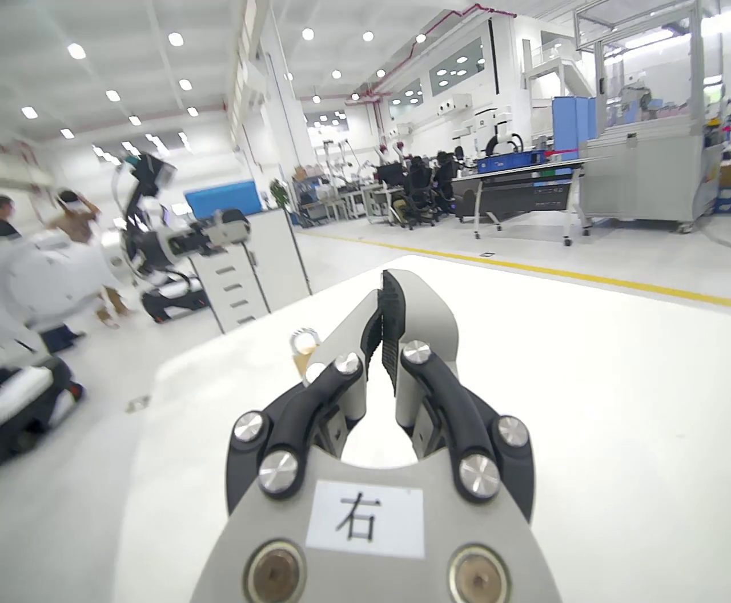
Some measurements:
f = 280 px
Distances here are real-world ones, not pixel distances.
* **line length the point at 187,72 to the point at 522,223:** 6.12 m
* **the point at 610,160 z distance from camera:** 2.38 m
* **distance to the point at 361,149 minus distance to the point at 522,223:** 3.25 m
